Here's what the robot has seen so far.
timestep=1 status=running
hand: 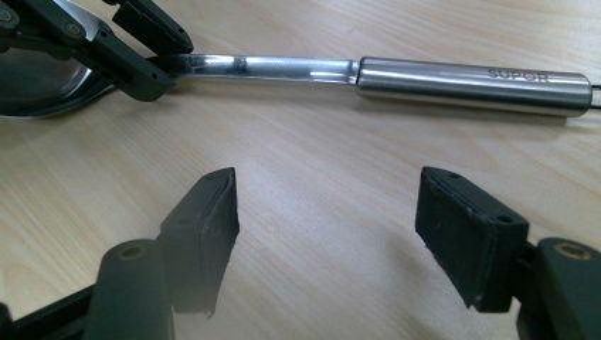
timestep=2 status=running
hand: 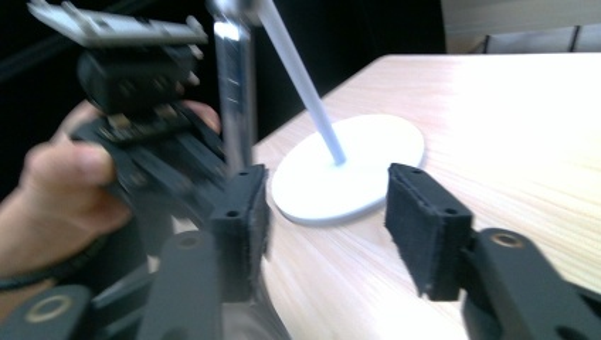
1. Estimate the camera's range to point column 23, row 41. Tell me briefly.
781 millimetres.
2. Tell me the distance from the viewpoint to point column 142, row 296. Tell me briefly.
Point column 142, row 296 sits about 64 millimetres away.
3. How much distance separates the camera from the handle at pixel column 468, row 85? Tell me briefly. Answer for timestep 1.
Roughly 141 millimetres from the viewpoint.
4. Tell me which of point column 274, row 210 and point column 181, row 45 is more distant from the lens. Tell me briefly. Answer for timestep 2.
I'd go with point column 274, row 210.
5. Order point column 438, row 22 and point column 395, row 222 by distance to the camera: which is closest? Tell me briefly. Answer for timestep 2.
The nearer one is point column 395, row 222.
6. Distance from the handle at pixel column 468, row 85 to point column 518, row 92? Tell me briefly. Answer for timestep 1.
Somewhere around 21 millimetres.
